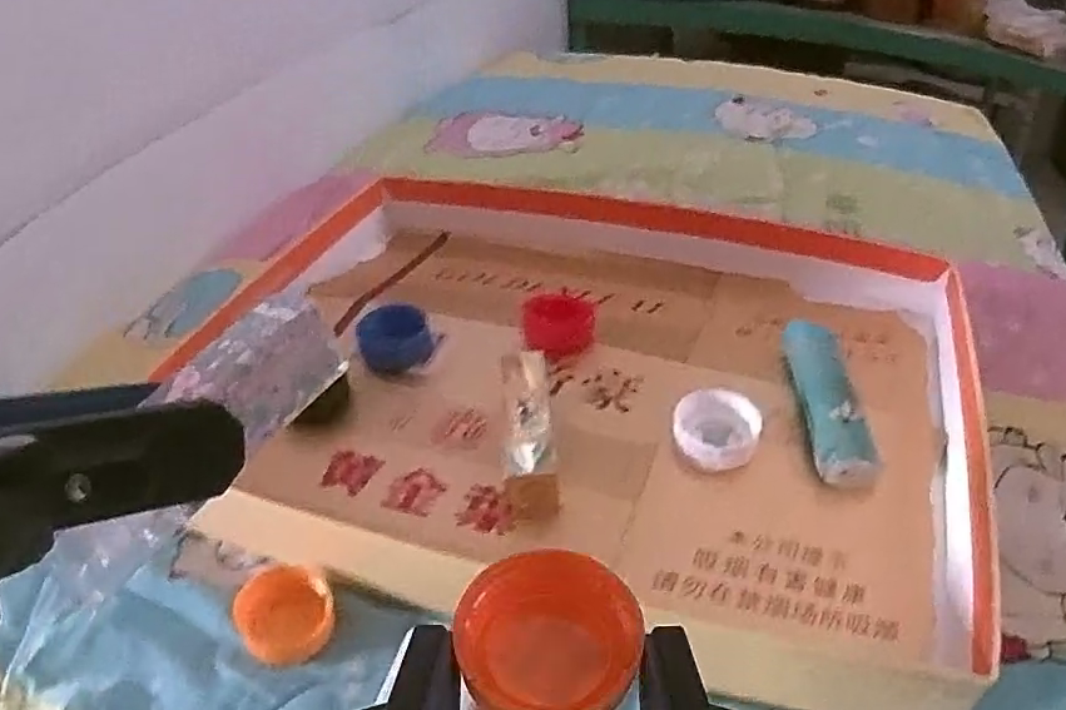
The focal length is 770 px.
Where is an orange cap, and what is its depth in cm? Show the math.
Location: (551, 632)
Endpoints: (455, 643), (641, 643)
Size in the image = 641 - 455 = 186 px
Physical size: about 2.9 cm
Distance = focal length * physical size / size in the image = 770 * 2.9 / 186 = 12.0 cm
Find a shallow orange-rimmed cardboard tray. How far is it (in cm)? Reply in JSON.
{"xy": [851, 605], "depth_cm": 22.1}
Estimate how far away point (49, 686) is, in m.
0.202
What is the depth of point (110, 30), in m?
0.304
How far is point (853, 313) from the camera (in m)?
0.335
